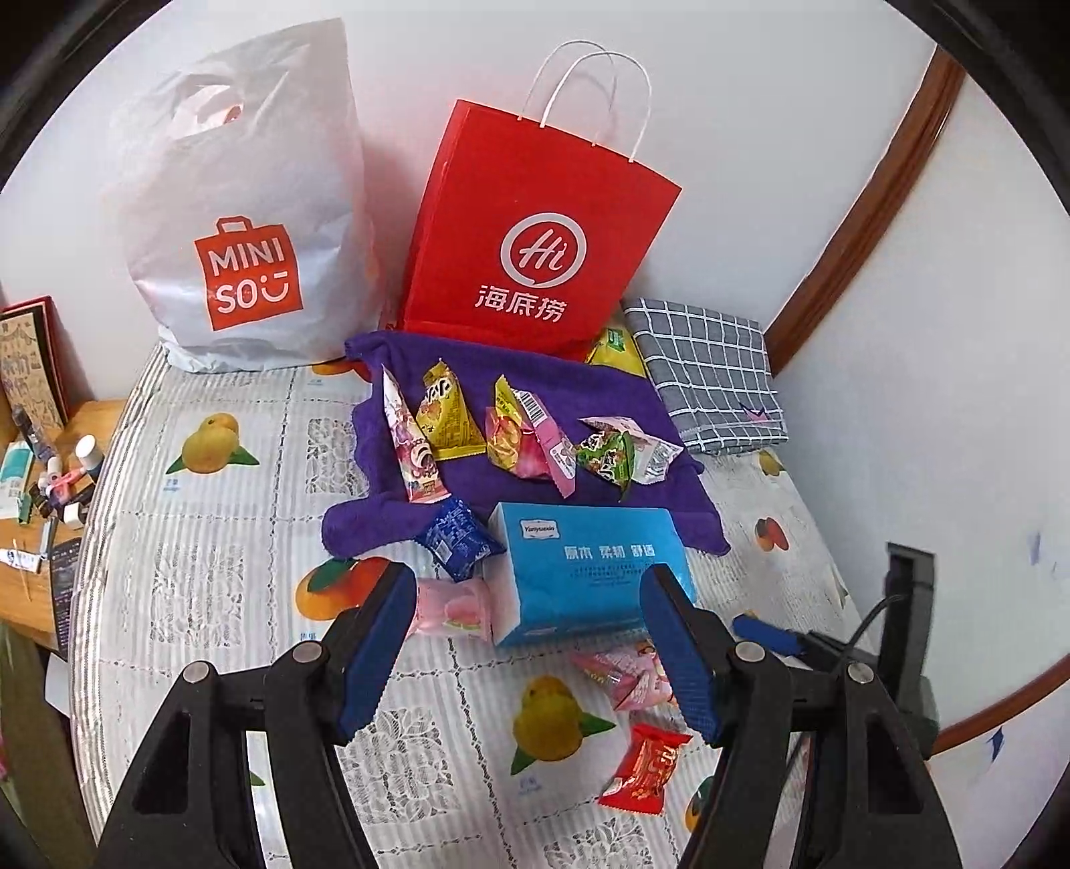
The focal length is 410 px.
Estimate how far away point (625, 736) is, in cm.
25.2
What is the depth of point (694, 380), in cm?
54.2
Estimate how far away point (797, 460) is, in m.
0.700
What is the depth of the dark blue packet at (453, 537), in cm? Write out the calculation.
Real size: about 4.2 cm
Opposite edges: (436, 517), (476, 564)
Size in pixels = sqrt((476 - 436)^2 + (564 - 517)^2) = 62 px
Distance = focal length * real size / size in pixels = 410 * 4.2 / 62 = 27.8 cm
